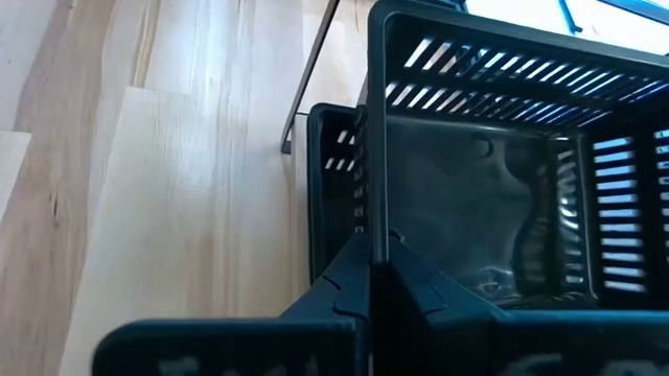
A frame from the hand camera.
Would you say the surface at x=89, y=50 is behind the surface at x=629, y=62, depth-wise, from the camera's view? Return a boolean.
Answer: true
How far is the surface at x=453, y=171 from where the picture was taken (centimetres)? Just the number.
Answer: 19.8
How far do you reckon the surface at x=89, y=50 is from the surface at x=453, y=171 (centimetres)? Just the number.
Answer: 26.4
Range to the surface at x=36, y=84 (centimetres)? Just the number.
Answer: 21.8
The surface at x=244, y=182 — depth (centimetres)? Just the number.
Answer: 23.2
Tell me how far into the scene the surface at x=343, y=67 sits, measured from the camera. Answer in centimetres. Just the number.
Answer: 29.9
